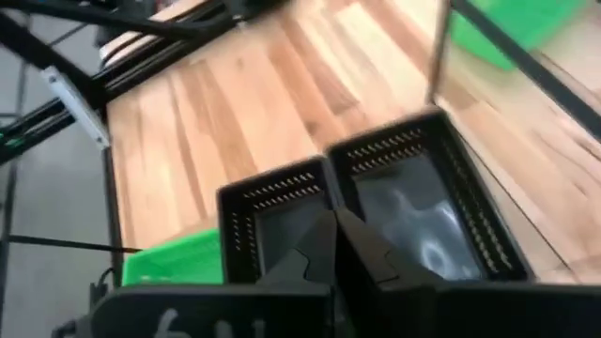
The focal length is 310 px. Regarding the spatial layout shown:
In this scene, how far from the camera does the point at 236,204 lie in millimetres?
332

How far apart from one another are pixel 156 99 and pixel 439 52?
1.576 feet

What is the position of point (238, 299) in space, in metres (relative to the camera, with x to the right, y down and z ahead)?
(-0.007, 0.014, 0.034)

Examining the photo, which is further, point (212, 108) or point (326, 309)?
point (212, 108)

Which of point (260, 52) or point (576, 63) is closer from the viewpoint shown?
point (576, 63)

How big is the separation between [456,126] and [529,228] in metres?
0.14

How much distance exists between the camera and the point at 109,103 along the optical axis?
593 millimetres

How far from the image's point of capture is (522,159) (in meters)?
0.35

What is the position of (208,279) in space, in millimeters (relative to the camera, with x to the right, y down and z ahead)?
(-108, 126, 354)

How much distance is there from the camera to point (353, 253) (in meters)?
0.07

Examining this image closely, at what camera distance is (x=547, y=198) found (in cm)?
33.0

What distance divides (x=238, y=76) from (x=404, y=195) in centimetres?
35.4

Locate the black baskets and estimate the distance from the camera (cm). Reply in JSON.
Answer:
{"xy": [272, 221], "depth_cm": 35.0}

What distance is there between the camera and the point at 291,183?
1.083 feet

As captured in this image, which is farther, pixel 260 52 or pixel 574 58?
pixel 260 52

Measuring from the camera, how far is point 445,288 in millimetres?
38

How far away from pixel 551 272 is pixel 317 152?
11.31 inches

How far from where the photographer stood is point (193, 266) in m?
0.36
